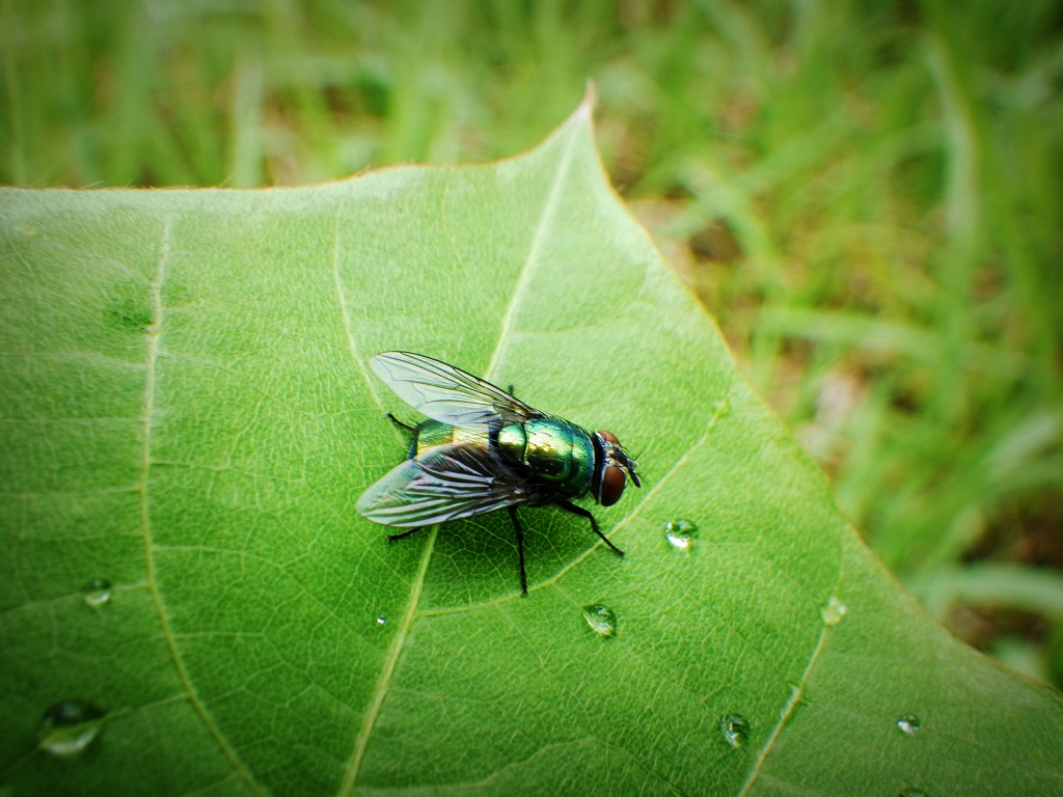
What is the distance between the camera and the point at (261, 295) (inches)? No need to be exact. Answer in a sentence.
Relative to the camera, the point at (261, 295) sits at a depth of 1 in.

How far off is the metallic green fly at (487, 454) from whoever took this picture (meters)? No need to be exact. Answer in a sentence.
Looking through the camera, the metallic green fly at (487, 454) is about 0.03 m away.

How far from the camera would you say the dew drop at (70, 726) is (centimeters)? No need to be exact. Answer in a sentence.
Along the camera's viewing axis, the dew drop at (70, 726) is 2 cm out.

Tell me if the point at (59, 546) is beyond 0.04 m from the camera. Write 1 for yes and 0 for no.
0

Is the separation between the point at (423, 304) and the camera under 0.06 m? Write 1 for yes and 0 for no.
1

